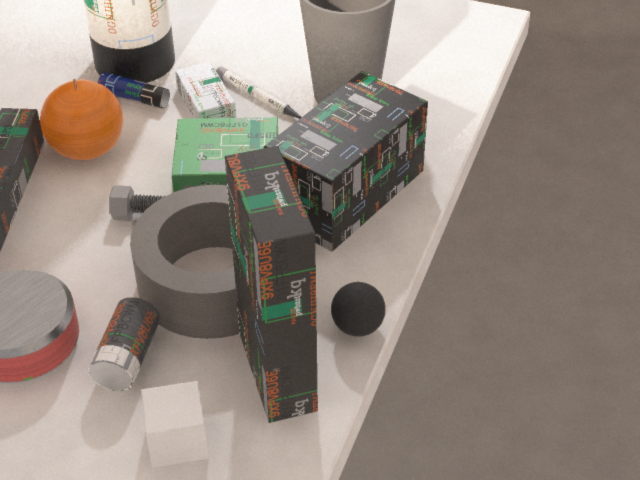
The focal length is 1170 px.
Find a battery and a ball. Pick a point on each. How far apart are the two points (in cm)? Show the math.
Battery: pixel (124, 344), depth: about 80.9 cm
Ball: pixel (358, 309), depth: about 82.7 cm
Gap in the image plane: about 16.4 cm
Depth gap = 82.7 - 80.9 = 1.8 cm
Straight-line distance = sqrt(gap in the image plane^2 + depth gap^2) = sqrt(16.4^2 + 1.8^2) = 16.5 cm
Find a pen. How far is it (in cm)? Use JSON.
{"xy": [256, 92], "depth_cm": 105.5}
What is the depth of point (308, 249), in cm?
69.5
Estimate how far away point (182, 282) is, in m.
0.829
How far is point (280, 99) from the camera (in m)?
1.061
